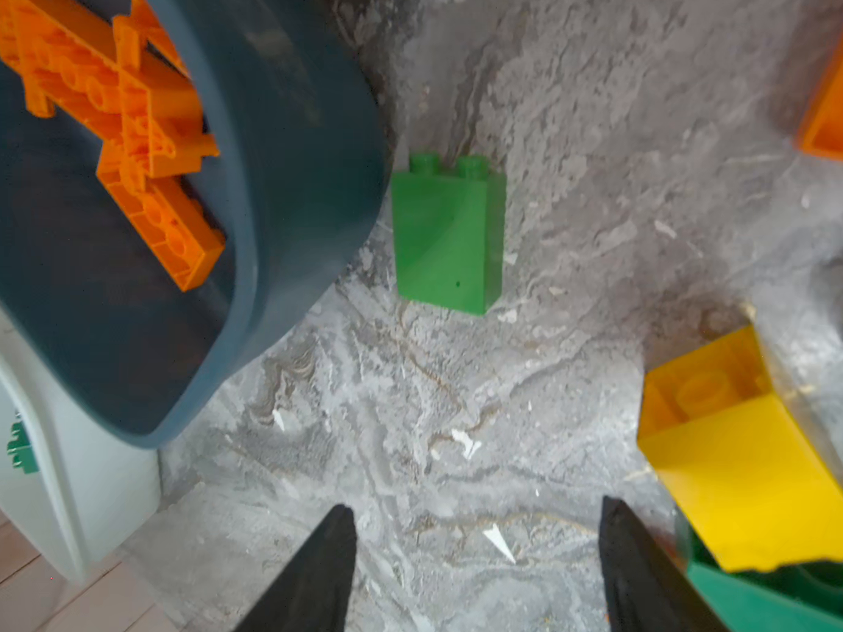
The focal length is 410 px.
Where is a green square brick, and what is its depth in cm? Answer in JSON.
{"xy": [448, 206], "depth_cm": 11.8}
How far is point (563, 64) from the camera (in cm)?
10.6
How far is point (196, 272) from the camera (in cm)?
18.3
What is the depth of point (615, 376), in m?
0.130
